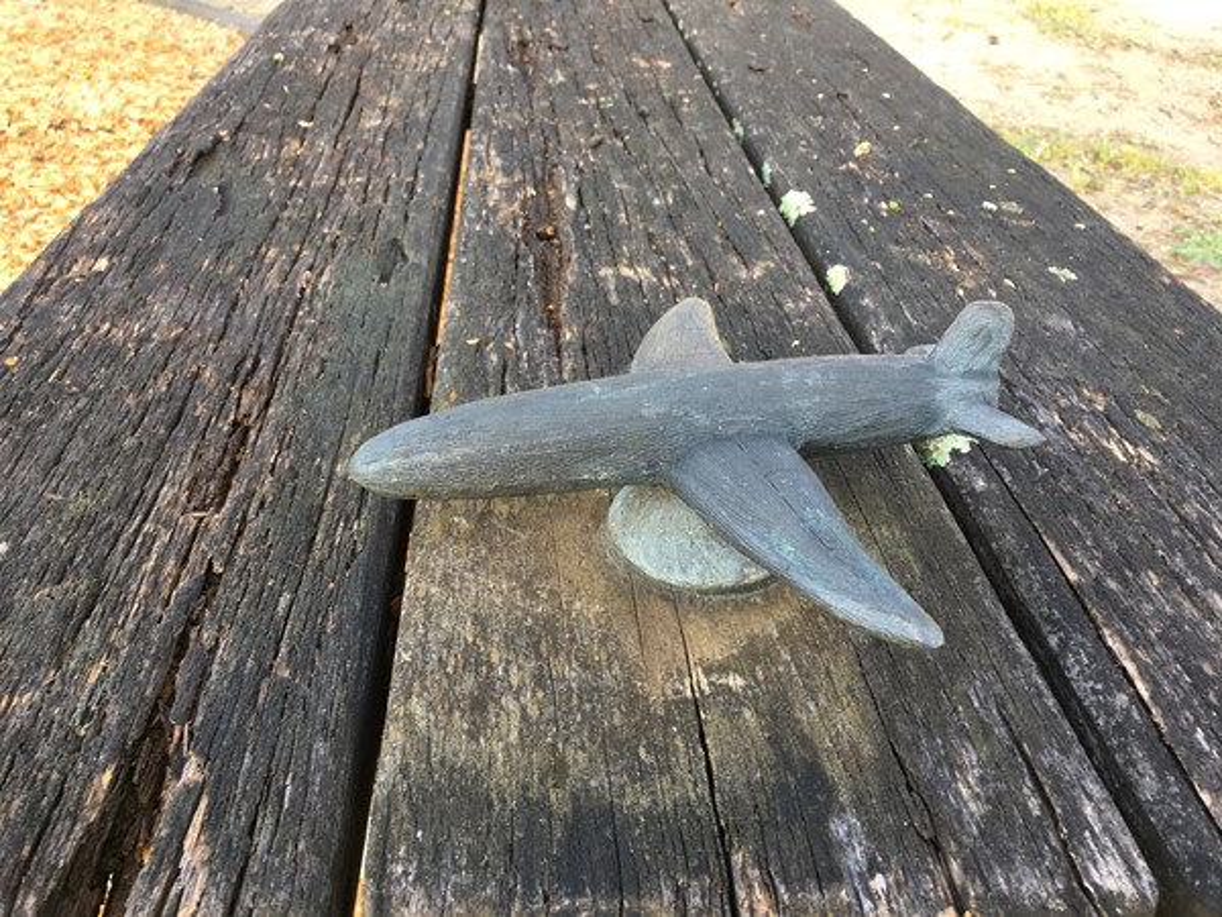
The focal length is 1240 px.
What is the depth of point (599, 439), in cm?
37.4
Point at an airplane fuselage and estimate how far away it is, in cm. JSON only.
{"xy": [656, 422], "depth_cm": 37.6}
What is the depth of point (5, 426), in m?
0.442
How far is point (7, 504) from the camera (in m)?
0.413
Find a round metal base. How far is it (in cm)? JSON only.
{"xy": [677, 543], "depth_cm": 39.2}
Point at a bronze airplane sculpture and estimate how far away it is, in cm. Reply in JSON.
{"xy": [726, 447], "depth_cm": 37.8}
